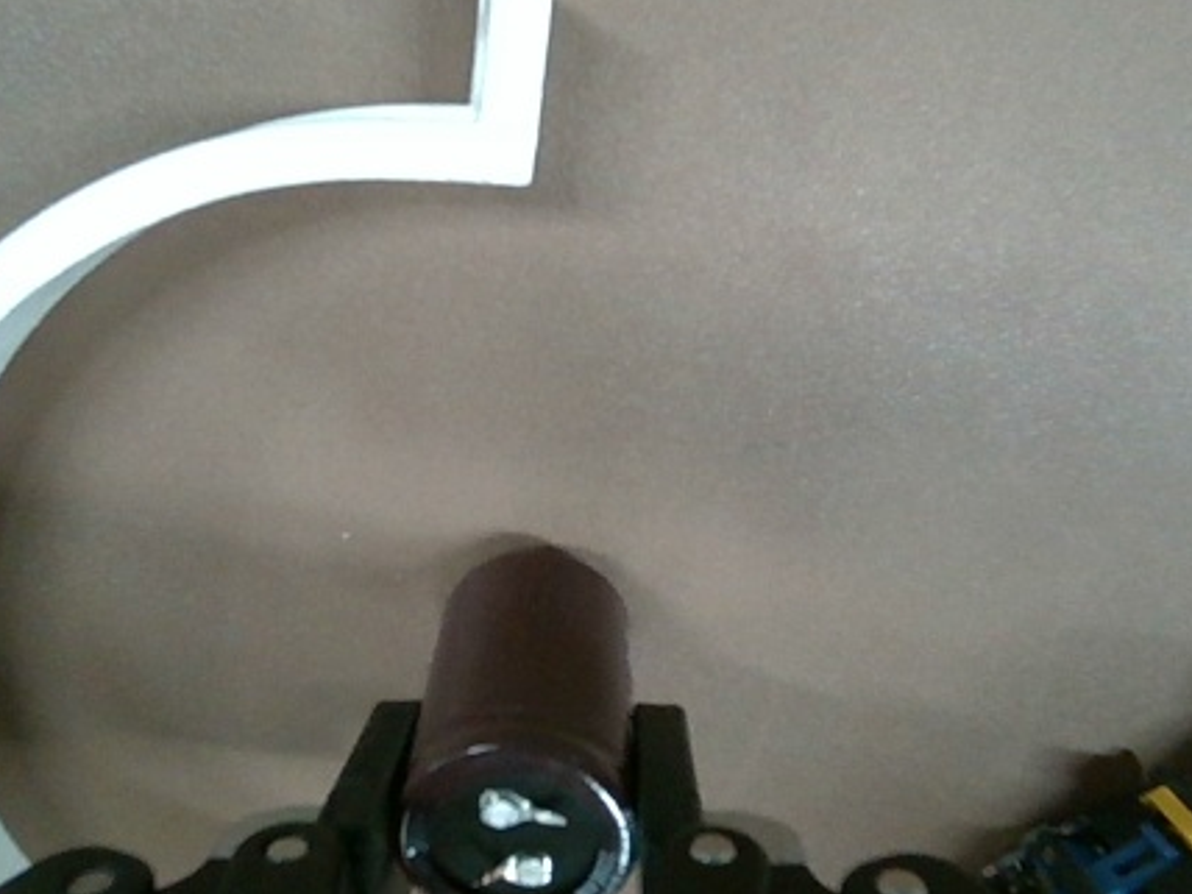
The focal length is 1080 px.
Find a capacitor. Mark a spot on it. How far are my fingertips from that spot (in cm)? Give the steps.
Where the fingertips would meet: pixel (525, 807), depth ≈ 16.4 cm
Capacitor: pixel (519, 817), depth ≈ 12.0 cm
Forward = object depth - fingertip depth = 12.0 - 16.4 = -4.4 cm
Right of the fingertips ≈ 0.2 cm
Down from the fingertips ≈ -1.6 cm
Total distance = √(forward² + right² + down²) = √((-4.4)² + 0.2² + (-1.6)²) = 4.7 cm
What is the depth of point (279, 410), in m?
0.154
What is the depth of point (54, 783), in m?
0.160
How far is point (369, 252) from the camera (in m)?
0.151
